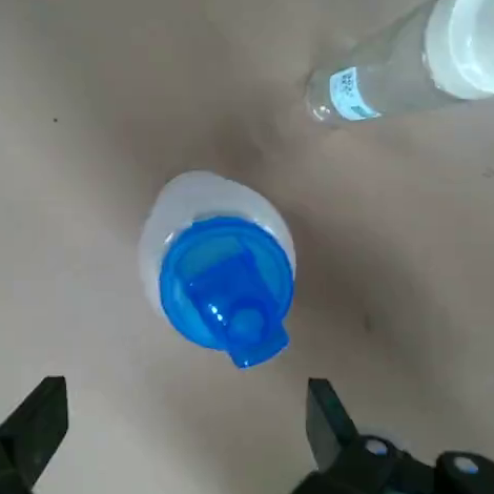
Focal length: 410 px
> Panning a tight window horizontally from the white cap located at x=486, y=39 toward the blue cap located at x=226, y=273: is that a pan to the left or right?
left
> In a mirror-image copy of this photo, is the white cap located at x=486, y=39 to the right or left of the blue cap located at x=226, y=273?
left
